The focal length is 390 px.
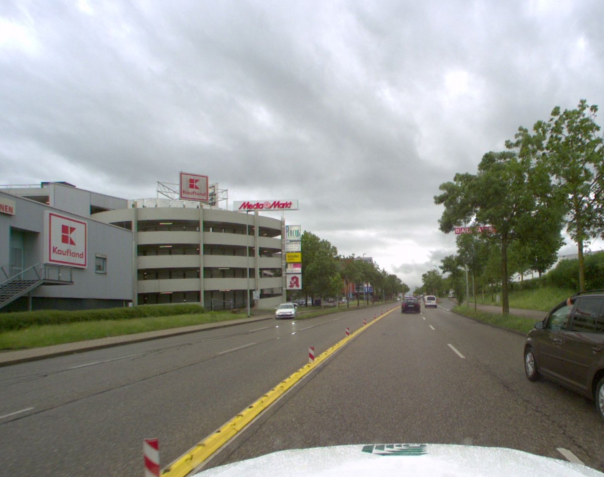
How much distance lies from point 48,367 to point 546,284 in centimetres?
4422

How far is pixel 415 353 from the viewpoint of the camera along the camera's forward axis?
9.83 metres

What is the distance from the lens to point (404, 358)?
362 inches

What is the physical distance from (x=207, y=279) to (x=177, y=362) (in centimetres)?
4197

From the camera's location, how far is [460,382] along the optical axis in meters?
6.25

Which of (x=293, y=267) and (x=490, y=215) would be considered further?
(x=293, y=267)

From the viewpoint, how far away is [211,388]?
7.24m

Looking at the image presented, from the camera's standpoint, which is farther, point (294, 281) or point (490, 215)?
point (294, 281)

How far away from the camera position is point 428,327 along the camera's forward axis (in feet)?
61.0

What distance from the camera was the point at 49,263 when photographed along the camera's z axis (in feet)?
115

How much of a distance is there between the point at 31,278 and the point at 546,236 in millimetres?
36391

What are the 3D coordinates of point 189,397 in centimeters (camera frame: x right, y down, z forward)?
(-176, 257, 671)

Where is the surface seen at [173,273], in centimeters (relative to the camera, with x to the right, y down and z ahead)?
(-1579, 481, 5607)

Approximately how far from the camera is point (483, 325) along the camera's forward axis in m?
19.3

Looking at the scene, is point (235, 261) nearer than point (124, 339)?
No

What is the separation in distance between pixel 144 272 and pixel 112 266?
1455 cm

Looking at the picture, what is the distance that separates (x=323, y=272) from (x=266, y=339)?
27.0 meters

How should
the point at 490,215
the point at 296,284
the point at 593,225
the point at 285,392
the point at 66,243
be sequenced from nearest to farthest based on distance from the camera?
the point at 285,392 → the point at 593,225 → the point at 490,215 → the point at 66,243 → the point at 296,284

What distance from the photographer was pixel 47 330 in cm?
2131

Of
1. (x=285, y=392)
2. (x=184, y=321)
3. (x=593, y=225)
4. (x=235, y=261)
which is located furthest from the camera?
(x=235, y=261)

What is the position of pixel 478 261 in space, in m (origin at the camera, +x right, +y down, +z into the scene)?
(13.89, 1.64, 28.85)

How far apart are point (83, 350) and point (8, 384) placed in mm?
7304

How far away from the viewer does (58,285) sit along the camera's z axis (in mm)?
35863
